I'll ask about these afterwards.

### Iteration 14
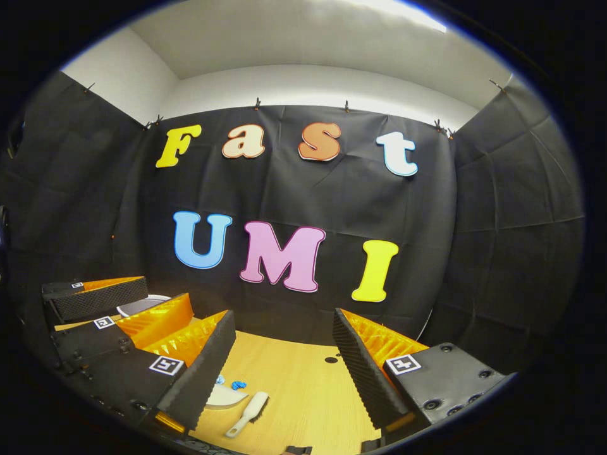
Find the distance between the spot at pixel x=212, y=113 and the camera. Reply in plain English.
In camera coordinates, the spot at pixel x=212, y=113 has a depth of 114.1cm.
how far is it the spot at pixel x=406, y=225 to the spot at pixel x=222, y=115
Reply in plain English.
Measured in 3D, the distance from the spot at pixel x=406, y=225 to the spot at pixel x=222, y=115 is 137.3cm.
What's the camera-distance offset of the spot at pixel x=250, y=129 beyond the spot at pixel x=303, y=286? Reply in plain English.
Subtracting the depth of the spot at pixel x=303, y=286 from that of the spot at pixel x=250, y=129 gives 15.8cm.
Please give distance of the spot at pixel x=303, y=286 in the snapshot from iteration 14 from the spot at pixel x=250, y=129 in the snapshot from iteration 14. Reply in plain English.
The real-world distance between the spot at pixel x=303, y=286 in the snapshot from iteration 14 and the spot at pixel x=250, y=129 in the snapshot from iteration 14 is approximately 105.0cm.

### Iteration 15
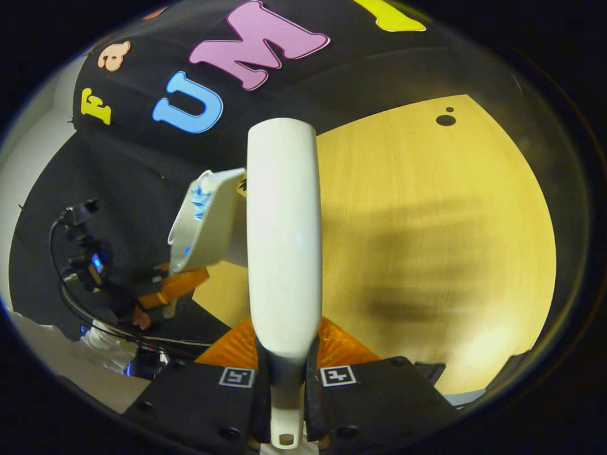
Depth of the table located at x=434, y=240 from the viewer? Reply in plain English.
The photo places the table located at x=434, y=240 at a depth of 28.9cm.
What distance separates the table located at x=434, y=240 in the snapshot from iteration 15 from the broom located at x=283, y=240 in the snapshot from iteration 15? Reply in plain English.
A string stretched from the table located at x=434, y=240 in the snapshot from iteration 15 to the broom located at x=283, y=240 in the snapshot from iteration 15 would measure 30.5cm.
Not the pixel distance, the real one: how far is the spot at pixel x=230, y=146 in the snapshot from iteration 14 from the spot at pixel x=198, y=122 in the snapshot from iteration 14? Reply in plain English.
In the real scene, the spot at pixel x=230, y=146 in the snapshot from iteration 14 and the spot at pixel x=198, y=122 in the snapshot from iteration 14 are separated by 45.8cm, point to point.

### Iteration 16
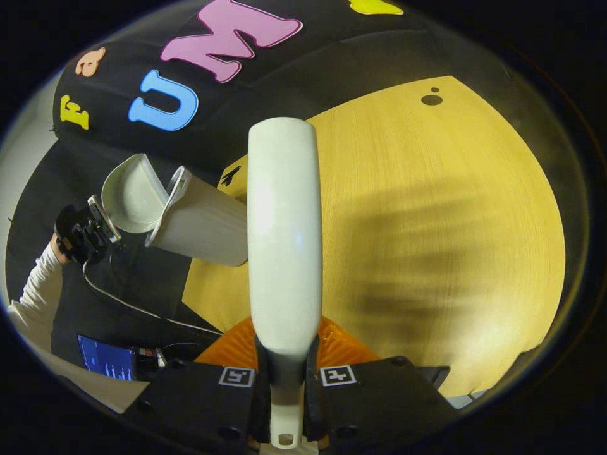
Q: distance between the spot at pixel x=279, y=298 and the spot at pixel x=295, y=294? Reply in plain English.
Straight-line distance, the spot at pixel x=279, y=298 to the spot at pixel x=295, y=294: 0.8cm.

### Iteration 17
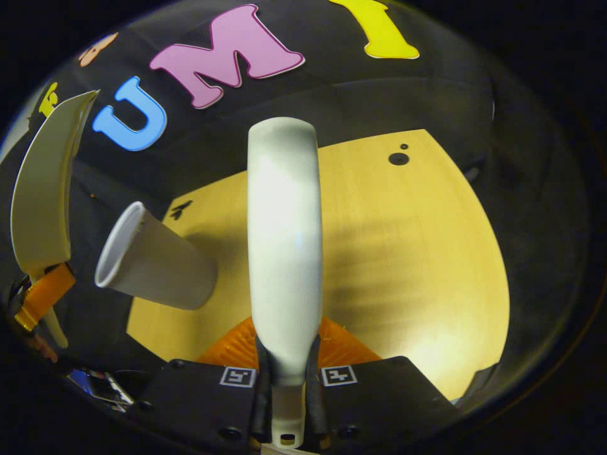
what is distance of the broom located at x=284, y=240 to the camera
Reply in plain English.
Looking through the camera, the broom located at x=284, y=240 is about 8.9cm away.
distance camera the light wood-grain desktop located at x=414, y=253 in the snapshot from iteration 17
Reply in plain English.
The distance from the camera to the light wood-grain desktop located at x=414, y=253 in the snapshot from iteration 17 is 32.2cm.
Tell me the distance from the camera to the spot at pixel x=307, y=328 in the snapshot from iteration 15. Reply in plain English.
From the lens, the spot at pixel x=307, y=328 in the snapshot from iteration 15 is about 8.9cm away.
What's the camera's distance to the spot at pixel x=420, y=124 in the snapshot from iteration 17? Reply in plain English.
The spot at pixel x=420, y=124 in the snapshot from iteration 17 lies at roughly 47.4cm from the camera.
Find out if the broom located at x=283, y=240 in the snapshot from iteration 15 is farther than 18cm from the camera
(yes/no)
no
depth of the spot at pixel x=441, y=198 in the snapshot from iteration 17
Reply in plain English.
Looking through the camera, the spot at pixel x=441, y=198 in the snapshot from iteration 17 is about 35.3cm away.
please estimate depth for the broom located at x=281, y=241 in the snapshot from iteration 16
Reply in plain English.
The broom located at x=281, y=241 in the snapshot from iteration 16 has a depth from the camera of 8.8cm.
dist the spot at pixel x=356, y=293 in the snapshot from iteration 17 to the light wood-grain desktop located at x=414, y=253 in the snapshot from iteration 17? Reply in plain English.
The real-world distance between the spot at pixel x=356, y=293 in the snapshot from iteration 17 and the light wood-grain desktop located at x=414, y=253 in the snapshot from iteration 17 is approximately 13.2cm.
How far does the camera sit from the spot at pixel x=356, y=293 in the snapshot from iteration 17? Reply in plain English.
Judging by eye, the spot at pixel x=356, y=293 in the snapshot from iteration 17 is 32.3cm from the camera.
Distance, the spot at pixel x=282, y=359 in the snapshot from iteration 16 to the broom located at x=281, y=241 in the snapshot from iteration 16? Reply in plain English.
The distance separating the spot at pixel x=282, y=359 in the snapshot from iteration 16 and the broom located at x=281, y=241 in the snapshot from iteration 16 is roughly 7.4cm.
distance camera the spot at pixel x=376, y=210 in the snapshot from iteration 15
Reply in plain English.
From the lens, the spot at pixel x=376, y=210 in the snapshot from iteration 15 is about 39.2cm away.
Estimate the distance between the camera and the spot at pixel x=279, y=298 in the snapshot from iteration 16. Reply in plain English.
The z-distance from the camera to the spot at pixel x=279, y=298 in the snapshot from iteration 16 is 8.7cm.
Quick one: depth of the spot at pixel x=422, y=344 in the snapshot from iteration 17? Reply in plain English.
The z-distance from the camera to the spot at pixel x=422, y=344 in the snapshot from iteration 17 is 22.5cm.
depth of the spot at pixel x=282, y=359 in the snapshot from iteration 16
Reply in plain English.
In camera coordinates, the spot at pixel x=282, y=359 in the snapshot from iteration 16 has a depth of 8.6cm.
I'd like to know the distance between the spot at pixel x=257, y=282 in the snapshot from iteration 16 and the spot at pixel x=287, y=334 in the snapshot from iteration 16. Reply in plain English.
Taking depth into account, the spot at pixel x=257, y=282 in the snapshot from iteration 16 and the spot at pixel x=287, y=334 in the snapshot from iteration 16 are 3.4cm apart.
